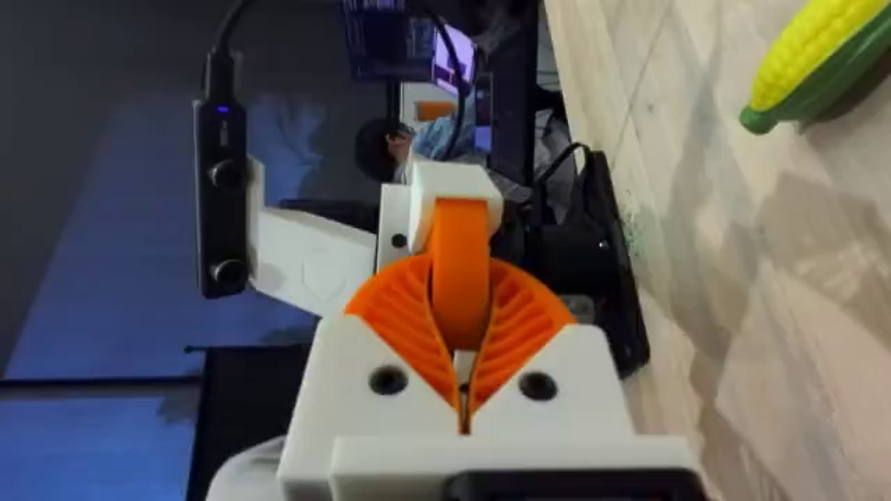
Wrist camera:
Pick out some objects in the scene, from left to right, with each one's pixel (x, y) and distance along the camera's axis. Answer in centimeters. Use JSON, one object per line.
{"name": "computer monitor", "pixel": [386, 41], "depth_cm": 173.8}
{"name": "yellow toy corn", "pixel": [829, 43], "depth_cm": 18.4}

